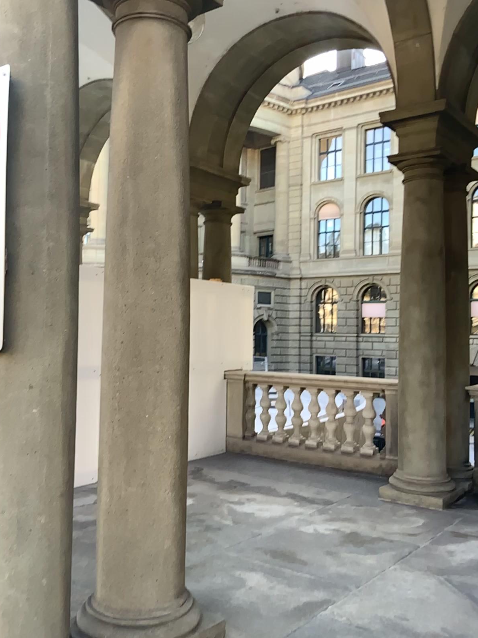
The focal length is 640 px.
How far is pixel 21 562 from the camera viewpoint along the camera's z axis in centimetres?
230

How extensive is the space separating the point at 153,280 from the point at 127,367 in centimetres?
42

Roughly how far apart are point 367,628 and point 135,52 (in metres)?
2.94

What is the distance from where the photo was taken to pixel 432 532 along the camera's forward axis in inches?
183

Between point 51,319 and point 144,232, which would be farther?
point 144,232

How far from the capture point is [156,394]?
9.29ft

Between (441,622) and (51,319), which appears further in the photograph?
(441,622)

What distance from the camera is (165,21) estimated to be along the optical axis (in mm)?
2909

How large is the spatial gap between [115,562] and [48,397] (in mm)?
955

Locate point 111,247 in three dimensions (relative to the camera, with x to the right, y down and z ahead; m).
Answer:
(-0.60, -0.34, 2.97)

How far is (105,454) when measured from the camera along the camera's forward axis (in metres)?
2.91

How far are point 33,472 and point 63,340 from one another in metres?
0.49

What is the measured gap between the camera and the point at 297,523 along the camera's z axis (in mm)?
4756

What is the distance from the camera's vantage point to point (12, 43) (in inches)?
92.7

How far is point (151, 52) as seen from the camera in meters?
2.89

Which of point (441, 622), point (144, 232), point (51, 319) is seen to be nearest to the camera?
point (51, 319)

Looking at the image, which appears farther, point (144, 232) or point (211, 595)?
point (211, 595)

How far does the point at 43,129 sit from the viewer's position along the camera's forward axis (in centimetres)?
234

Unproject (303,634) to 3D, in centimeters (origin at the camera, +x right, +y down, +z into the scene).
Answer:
(31, 149, 305)

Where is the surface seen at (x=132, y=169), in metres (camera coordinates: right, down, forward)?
(-0.49, -0.69, 2.90)

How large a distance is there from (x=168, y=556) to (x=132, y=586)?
0.65 feet

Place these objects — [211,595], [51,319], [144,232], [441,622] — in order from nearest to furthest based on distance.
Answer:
[51,319], [144,232], [441,622], [211,595]

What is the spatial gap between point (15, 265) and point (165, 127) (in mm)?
994
